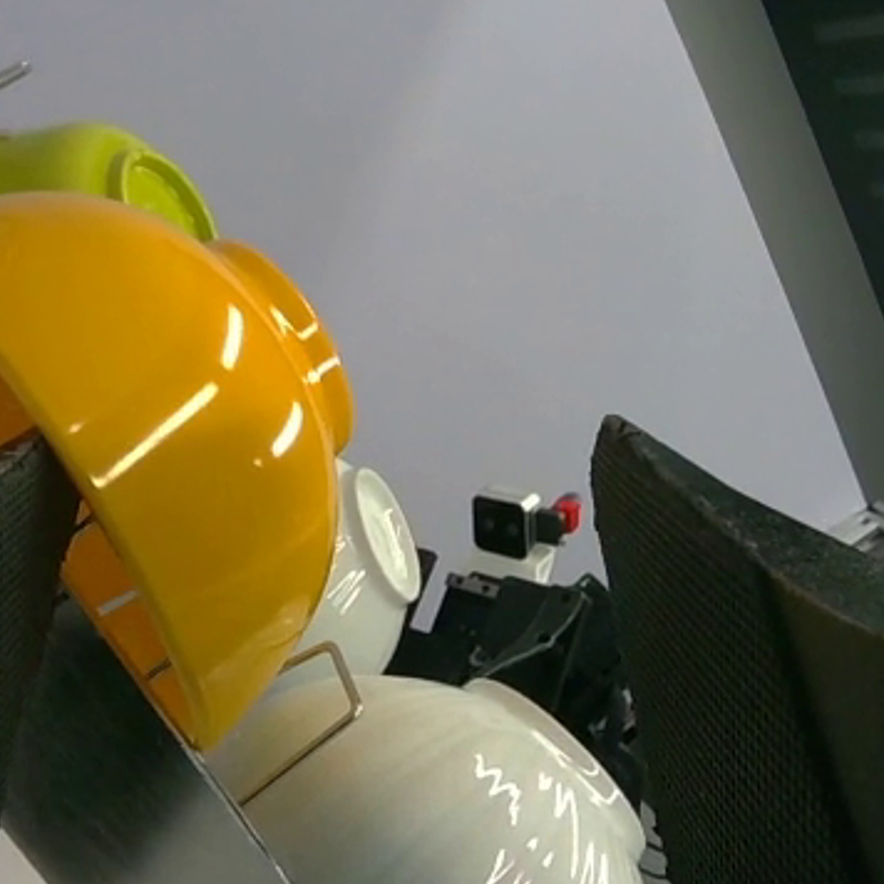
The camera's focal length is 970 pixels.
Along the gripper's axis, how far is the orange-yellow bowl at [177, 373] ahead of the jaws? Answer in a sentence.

The fingertips would draw level with the orange-yellow bowl at [177, 373] after a forward move of 0.017 m.

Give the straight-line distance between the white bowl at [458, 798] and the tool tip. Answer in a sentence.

The white bowl at [458, 798] sits 0.076 m from the gripper's fingertips.

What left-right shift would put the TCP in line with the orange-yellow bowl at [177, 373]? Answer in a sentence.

With respect to the gripper tips, the lateral displacement of the orange-yellow bowl at [177, 373] is 0.024 m left.

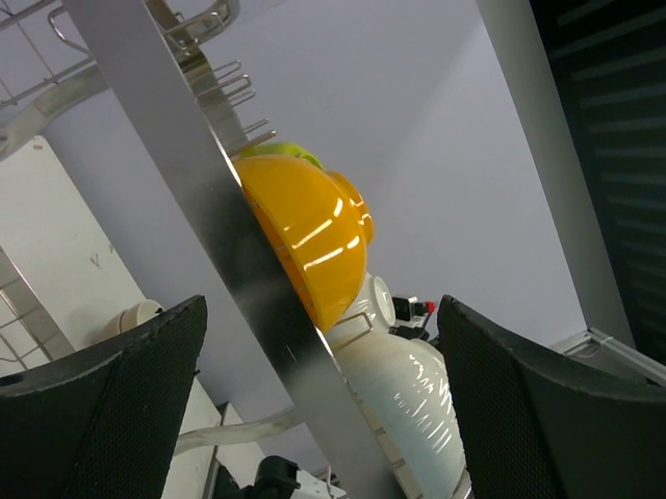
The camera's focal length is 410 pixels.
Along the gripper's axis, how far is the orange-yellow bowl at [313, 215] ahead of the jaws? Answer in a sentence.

The fingertips would draw level with the orange-yellow bowl after a forward move of 0.071 m.

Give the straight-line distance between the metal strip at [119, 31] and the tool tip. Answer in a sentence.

The metal strip at [119, 31] sits 0.150 m from the gripper's fingertips.

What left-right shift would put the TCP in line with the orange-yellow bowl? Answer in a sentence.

With respect to the gripper tips, the lateral displacement of the orange-yellow bowl is 0.004 m left.

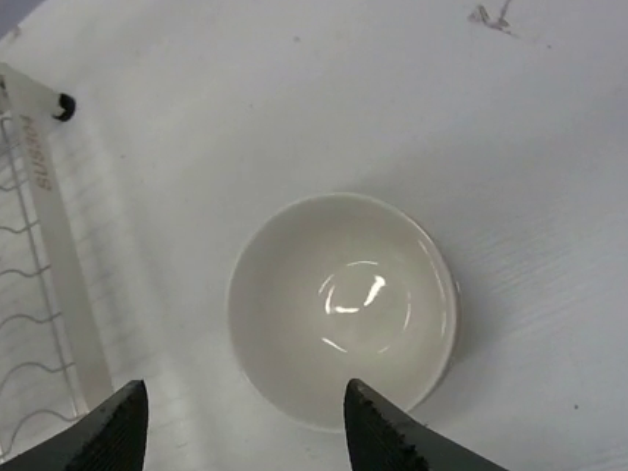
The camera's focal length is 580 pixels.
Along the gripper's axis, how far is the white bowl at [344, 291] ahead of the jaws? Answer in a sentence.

The fingertips would draw level with the white bowl after a forward move of 0.136 m.

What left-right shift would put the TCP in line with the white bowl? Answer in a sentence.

With respect to the gripper tips, the lateral displacement of the white bowl is 0.053 m right.

